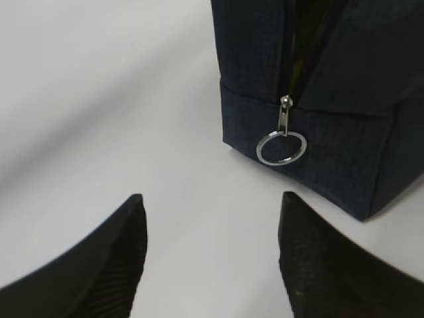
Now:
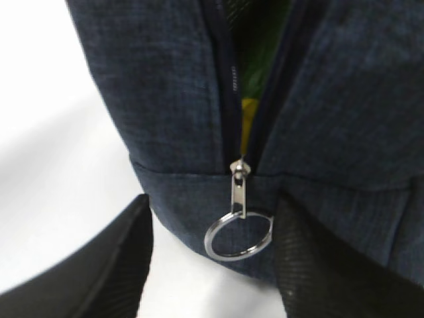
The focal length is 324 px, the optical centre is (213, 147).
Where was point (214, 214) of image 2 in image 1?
[266, 130]
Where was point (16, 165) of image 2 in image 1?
[109, 104]
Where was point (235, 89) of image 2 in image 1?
[293, 43]
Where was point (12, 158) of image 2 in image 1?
[105, 98]
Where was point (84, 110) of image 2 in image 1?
[158, 66]
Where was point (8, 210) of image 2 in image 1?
[106, 134]
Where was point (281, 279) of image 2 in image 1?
on the gripper
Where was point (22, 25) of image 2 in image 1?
out of view
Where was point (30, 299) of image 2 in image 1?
on the gripper
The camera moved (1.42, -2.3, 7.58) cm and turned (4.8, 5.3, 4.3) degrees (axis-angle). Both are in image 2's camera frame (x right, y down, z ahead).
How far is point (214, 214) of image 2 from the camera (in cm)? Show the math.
In image 1: (266, 130)
Lens distortion: small
Corrected for the turn = (266, 130) rotated by (-4.8, -5.3, -4.3) degrees = (235, 154)
Parallax in y = 154 - 214 = -60 px
Pixels from centre = 154 - 147 = 7 px
Depth = (focal length · move down - pixels from centre · move ahead) / parallax = (324 · (-2.3) - 7 · 7.58) / (-60) = (-745.2 - 53.06) / (-60) = -798.26 / (-60) = 13.3 cm
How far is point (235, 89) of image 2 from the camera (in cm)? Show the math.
In image 1: (293, 43)
Lens distortion: small
Corrected for the turn = (293, 43) rotated by (-4.8, -5.3, -4.3) degrees = (254, 69)
Parallax in y = 69 - 89 = -20 px
Pixels from centre = 69 - 147 = -78 px
Depth = (focal length · move down - pixels from centre · move ahead) / parallax = (324 · (-2.3) - (-78) · 7.58) / (-20) = (-745.2 - (-591.24)) / (-20) = -153.96 / (-20) = 7.7 cm
